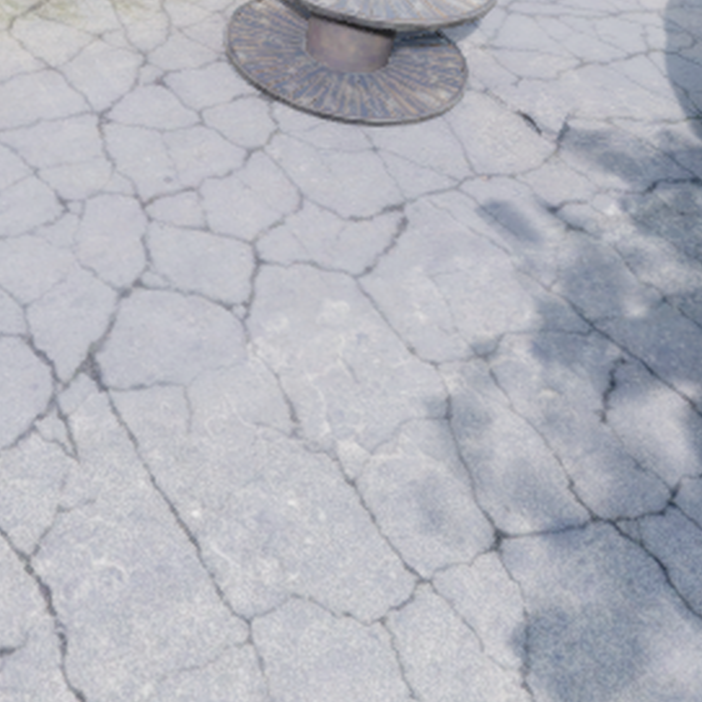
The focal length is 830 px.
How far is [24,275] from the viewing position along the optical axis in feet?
14.8

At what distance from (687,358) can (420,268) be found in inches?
64.6

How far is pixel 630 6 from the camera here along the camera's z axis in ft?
27.8

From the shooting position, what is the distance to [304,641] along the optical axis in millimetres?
3689

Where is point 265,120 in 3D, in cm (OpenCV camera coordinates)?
(-64, -172, 590)

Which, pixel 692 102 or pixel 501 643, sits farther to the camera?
pixel 692 102

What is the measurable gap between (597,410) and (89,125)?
369cm

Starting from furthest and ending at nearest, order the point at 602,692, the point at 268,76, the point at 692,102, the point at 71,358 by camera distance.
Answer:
the point at 692,102, the point at 268,76, the point at 71,358, the point at 602,692

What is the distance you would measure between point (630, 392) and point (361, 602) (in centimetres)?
208

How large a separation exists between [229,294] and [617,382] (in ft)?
7.44

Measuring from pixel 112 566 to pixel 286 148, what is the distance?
3164mm

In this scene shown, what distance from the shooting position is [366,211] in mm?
5488

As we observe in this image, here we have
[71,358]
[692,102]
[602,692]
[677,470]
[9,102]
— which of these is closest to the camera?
[602,692]

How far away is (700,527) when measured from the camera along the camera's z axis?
14.8 feet

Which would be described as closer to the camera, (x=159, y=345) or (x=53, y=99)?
(x=159, y=345)

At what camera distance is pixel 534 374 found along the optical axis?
16.1 ft

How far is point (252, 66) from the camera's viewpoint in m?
6.23

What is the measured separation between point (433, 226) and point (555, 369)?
123 centimetres

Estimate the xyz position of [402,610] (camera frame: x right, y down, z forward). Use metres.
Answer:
(0.20, 1.06, 3.87)

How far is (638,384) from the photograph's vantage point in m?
5.03

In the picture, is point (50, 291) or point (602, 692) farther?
point (50, 291)

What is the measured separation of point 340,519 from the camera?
13.3 feet

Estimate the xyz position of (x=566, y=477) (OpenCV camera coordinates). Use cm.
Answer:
(105, 59, 451)
